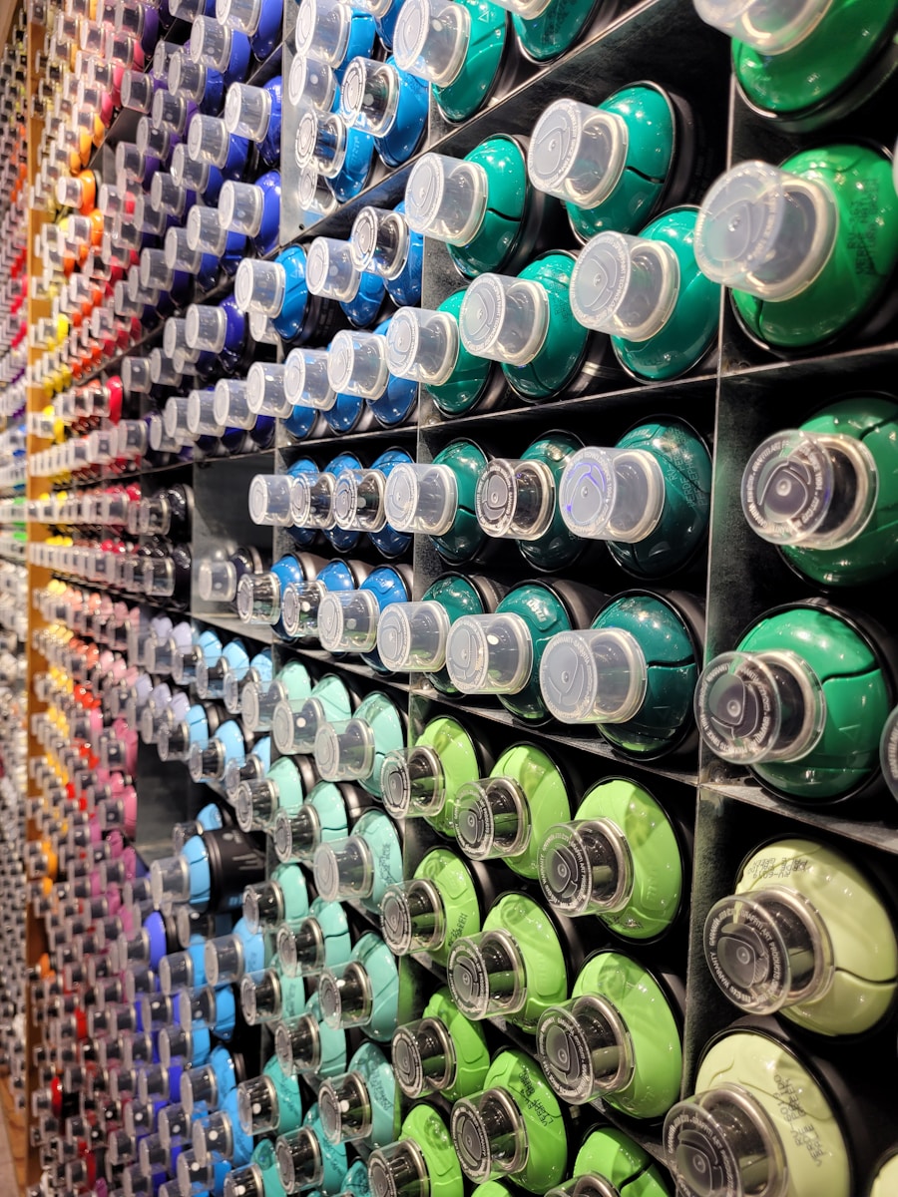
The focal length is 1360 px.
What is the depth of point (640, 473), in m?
0.426
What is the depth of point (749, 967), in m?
0.369
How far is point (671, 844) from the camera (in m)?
0.438
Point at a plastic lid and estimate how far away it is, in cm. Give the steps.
Position in the image: (765, 231)
Opposite edges: (694, 235), (837, 223)
Size in pixels = √((837 − 694)² + (235 − 223)²) = 144 px
Physical size ≈ 3.8 cm
Depth = focal length × physical size ÷ size in pixels = 1360 × 3.8 ÷ 144 = 35.9 cm
